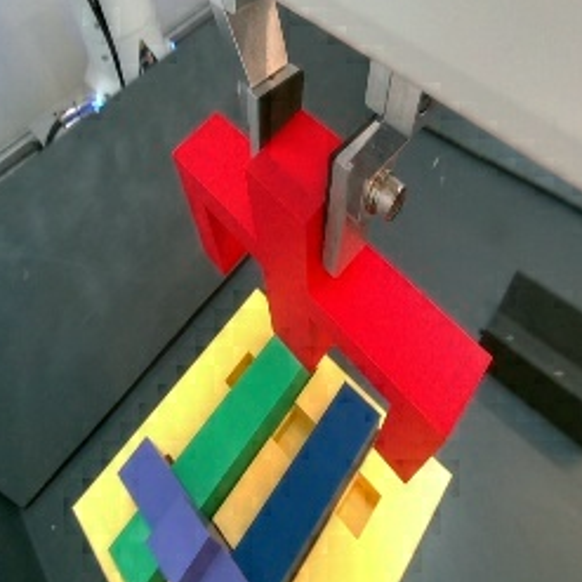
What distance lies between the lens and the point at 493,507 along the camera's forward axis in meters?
0.339

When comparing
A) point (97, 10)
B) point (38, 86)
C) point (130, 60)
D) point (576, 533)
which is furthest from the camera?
point (38, 86)

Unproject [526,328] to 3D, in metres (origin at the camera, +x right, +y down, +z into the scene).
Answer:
(0.258, 0.031, 0.407)

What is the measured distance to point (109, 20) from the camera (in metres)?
0.485

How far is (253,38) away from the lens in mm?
125

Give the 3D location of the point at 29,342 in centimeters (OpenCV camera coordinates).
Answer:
(-26.9, 4.0, 37.0)

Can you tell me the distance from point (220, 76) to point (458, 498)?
44.5 centimetres

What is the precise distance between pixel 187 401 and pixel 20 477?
0.612 feet

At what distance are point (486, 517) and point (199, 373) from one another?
0.941 feet

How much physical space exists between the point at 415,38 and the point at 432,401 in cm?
9.8

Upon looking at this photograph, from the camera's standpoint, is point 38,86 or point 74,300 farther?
point 38,86

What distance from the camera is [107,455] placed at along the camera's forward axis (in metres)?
0.393

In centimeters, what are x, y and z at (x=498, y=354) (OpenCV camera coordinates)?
(20.8, 4.8, 37.2)

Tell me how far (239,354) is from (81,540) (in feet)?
0.682

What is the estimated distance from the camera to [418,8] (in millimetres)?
62

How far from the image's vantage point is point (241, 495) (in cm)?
31.0

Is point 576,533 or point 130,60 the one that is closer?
point 576,533

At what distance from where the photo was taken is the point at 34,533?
36.3 cm

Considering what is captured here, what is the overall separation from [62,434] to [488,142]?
24.31 inches

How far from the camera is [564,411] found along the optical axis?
34.8 cm

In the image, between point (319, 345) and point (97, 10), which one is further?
point (97, 10)

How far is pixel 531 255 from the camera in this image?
1.510 feet

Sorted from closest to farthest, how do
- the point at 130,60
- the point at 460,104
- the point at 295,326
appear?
the point at 460,104, the point at 295,326, the point at 130,60
